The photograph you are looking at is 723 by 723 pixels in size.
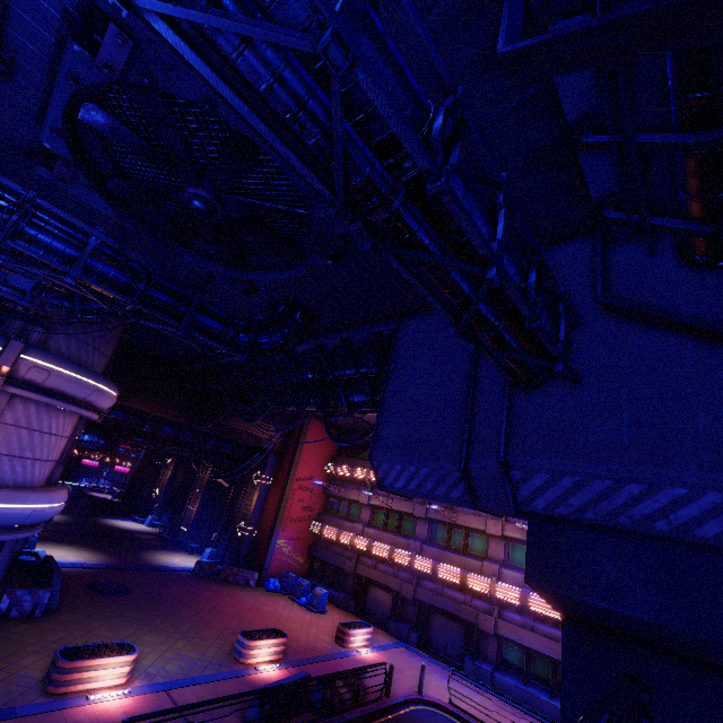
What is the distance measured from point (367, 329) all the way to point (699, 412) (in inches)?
355

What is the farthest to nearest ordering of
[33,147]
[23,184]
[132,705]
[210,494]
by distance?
[210,494], [132,705], [23,184], [33,147]

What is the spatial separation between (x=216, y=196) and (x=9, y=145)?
13.0ft

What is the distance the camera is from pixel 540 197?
6.60m

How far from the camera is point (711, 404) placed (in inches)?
193

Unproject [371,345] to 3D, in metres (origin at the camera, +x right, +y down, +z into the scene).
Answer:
(0.36, -0.62, 13.58)

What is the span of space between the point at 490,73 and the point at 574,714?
30.8 feet

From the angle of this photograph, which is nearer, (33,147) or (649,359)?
(649,359)

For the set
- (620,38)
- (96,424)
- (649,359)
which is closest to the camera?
(620,38)

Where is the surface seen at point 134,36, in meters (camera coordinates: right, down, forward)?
(-2.78, -3.98, 4.43)

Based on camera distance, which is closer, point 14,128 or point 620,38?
point 620,38

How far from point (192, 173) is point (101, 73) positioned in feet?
5.74

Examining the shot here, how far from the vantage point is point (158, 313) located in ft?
29.7

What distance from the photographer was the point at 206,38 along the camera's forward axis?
181 inches

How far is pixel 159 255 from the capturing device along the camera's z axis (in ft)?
38.0

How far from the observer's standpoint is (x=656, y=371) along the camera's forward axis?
5453 mm

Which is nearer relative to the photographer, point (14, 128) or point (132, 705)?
point (14, 128)

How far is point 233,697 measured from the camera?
10000 millimetres

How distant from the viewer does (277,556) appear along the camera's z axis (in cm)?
2669

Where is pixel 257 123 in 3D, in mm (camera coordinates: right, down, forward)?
(-852, -1939, 2947)

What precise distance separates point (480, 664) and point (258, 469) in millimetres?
19786

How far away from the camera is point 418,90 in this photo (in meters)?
3.18

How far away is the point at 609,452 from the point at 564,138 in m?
4.84
